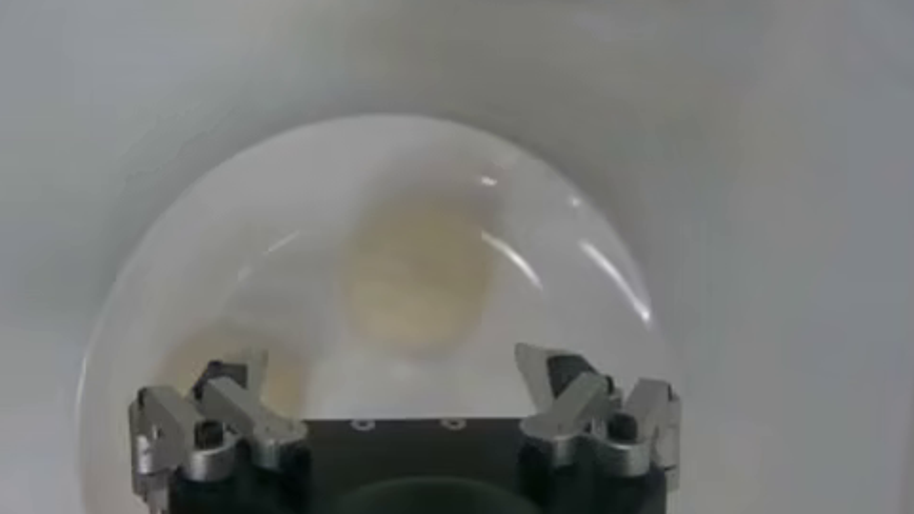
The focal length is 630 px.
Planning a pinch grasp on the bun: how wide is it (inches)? 3.2 inches or so.
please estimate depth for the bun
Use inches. The bun sits about 13.7 inches away.
